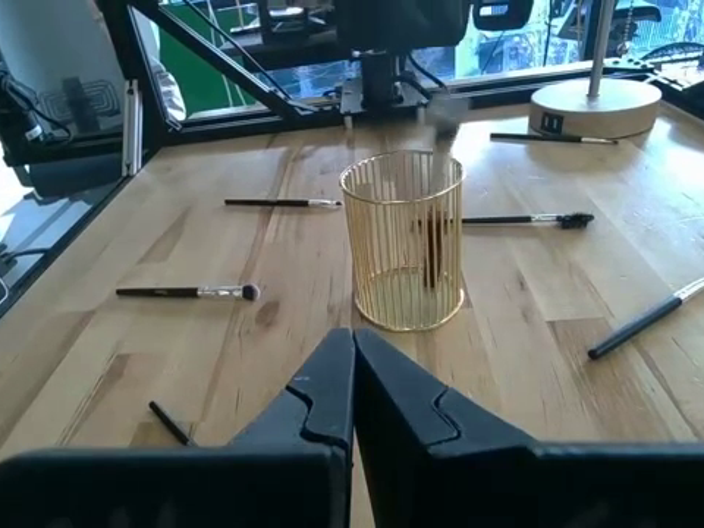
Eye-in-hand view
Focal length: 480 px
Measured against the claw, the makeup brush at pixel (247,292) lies left.
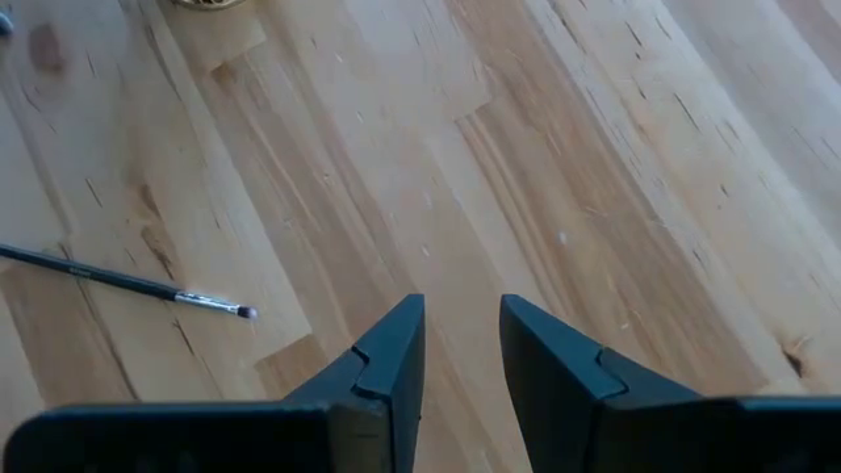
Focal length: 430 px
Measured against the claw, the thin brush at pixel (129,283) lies left.
